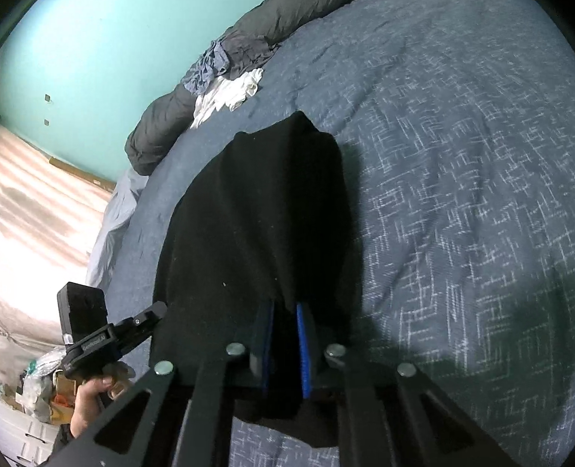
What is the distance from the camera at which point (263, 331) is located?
0.088 m

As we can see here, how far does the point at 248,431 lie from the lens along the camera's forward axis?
127mm

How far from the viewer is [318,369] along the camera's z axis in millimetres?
66

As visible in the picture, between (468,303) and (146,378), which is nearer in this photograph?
(146,378)

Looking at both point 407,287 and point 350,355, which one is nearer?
point 350,355

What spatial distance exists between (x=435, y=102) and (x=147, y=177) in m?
1.398

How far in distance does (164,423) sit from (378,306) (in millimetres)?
123

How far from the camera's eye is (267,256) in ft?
0.427

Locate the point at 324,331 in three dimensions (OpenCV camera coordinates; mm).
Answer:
(15, 40, 89)

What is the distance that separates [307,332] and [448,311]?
0.078 meters

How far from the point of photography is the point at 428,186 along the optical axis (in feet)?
0.431

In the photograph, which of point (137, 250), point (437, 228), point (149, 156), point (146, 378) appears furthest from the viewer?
point (149, 156)

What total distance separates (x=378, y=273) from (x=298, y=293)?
0.177 feet

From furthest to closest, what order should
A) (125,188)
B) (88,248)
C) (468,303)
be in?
(88,248), (125,188), (468,303)

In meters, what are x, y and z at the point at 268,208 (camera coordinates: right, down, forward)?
(-0.011, -0.015, 0.136)

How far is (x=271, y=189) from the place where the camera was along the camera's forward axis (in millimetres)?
138

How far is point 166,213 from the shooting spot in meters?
0.536

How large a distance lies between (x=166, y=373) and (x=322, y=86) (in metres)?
0.348

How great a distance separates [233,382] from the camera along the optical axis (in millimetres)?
61

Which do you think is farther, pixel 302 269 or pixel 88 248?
pixel 88 248

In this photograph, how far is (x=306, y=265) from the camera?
0.417ft

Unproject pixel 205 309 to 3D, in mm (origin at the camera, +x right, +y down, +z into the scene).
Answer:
(-58, 53, 149)

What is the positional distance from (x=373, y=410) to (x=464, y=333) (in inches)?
2.92
